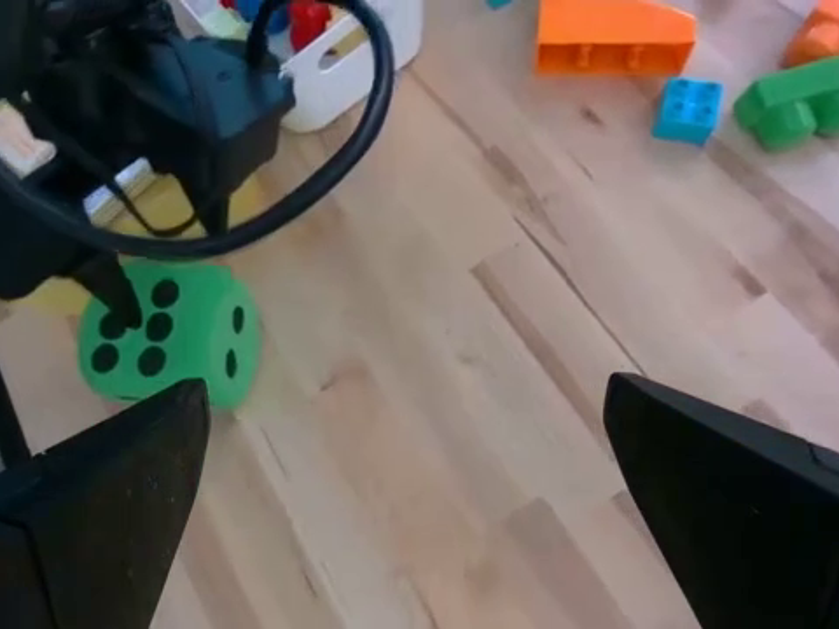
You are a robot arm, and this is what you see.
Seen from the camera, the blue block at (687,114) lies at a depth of 0.34 m.
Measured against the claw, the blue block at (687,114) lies right.
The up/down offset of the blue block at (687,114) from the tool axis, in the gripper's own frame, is 0.05 m up.
